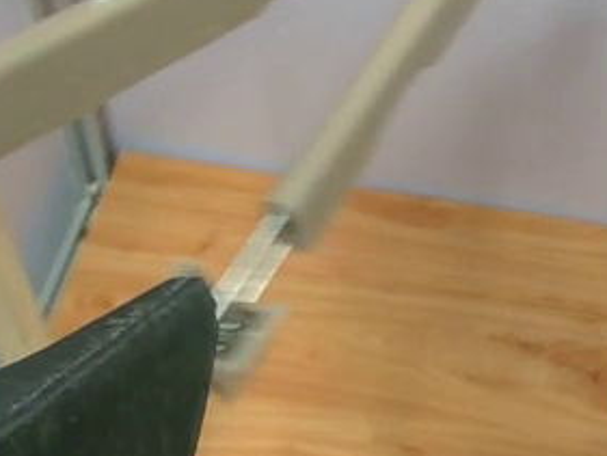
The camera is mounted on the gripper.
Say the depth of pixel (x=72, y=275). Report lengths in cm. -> 77.4
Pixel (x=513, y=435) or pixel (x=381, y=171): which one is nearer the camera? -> pixel (x=513, y=435)
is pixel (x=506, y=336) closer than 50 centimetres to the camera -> no
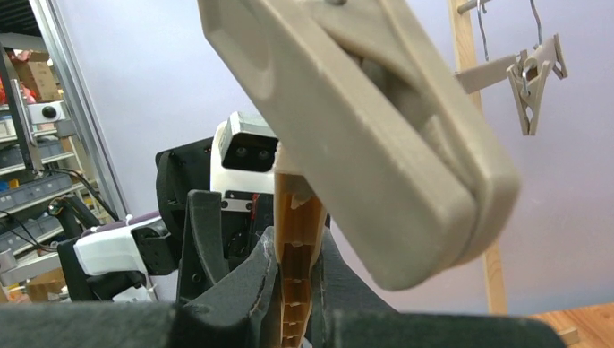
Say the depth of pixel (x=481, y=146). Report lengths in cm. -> 5.9
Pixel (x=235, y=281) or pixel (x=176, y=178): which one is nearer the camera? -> pixel (x=235, y=281)
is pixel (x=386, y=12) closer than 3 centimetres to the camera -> no
